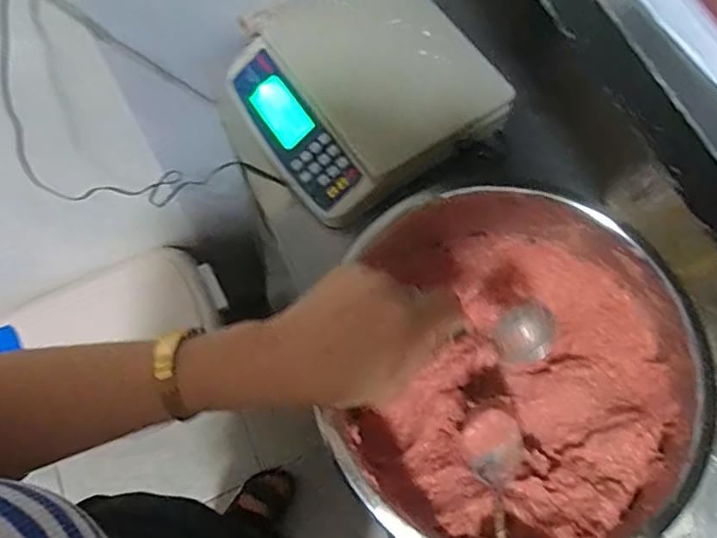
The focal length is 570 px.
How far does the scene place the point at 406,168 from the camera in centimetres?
54.6

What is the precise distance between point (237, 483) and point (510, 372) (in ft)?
3.012

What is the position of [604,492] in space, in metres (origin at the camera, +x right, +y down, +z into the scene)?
(0.174, 0.158, 0.395)

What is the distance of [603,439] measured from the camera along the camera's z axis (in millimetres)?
420

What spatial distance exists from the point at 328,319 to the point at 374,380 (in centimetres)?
4.3

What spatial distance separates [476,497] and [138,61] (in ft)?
1.816

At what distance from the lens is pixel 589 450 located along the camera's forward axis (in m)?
0.422

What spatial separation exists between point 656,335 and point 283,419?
0.948m

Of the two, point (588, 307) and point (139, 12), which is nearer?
point (588, 307)

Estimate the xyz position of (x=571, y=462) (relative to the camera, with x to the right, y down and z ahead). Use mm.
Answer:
(161, 145, 421)

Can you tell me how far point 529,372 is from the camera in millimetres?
486

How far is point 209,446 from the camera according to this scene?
1.261 meters

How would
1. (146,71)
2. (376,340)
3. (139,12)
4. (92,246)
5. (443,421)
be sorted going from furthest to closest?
(92,246), (146,71), (139,12), (443,421), (376,340)

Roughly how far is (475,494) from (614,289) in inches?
8.44

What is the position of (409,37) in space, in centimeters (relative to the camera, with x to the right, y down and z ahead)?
(5.1, -22.9, 56.1)

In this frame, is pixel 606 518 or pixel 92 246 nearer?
pixel 606 518

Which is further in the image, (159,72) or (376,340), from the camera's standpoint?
(159,72)

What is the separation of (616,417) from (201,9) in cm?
55.8

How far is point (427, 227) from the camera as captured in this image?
19.21 inches

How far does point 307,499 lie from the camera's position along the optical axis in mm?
1213

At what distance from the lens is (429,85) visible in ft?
1.803

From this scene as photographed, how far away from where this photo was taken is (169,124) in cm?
72.5

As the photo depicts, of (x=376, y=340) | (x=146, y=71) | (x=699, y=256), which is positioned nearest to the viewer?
(x=376, y=340)
